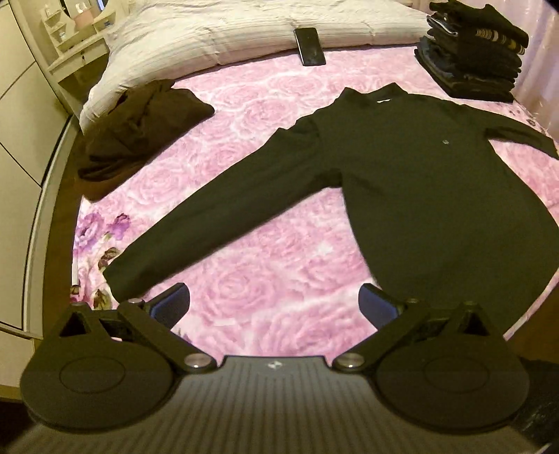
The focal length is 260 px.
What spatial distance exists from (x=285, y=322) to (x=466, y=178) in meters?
0.454

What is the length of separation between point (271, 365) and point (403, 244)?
37.1 cm

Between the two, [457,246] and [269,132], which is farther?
[269,132]

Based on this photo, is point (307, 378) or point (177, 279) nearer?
point (307, 378)

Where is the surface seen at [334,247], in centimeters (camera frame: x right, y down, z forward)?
(8.7, 3.0, 38.9)

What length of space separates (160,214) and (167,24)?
85.6 centimetres

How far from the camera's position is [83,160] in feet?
1.558

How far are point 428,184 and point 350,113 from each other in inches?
9.41

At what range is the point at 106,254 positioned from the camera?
409 mm

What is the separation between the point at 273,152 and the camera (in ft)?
1.599

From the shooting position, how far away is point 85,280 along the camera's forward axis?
15.08 inches

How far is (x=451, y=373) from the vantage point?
4.7 cm

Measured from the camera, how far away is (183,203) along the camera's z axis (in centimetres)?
44.7

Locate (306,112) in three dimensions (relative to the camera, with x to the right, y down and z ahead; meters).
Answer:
(0.069, -0.268, 0.562)

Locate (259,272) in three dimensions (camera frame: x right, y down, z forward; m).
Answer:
(-0.025, 0.065, 0.377)

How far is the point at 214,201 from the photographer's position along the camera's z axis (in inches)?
17.43

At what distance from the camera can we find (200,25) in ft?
2.064

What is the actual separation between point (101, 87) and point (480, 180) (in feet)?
3.517

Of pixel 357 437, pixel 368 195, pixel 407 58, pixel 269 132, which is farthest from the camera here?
pixel 407 58

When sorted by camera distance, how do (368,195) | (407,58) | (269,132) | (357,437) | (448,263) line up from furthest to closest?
1. (407,58)
2. (269,132)
3. (368,195)
4. (448,263)
5. (357,437)

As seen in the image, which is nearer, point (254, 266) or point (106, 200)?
point (254, 266)

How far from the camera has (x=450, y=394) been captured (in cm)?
4.1
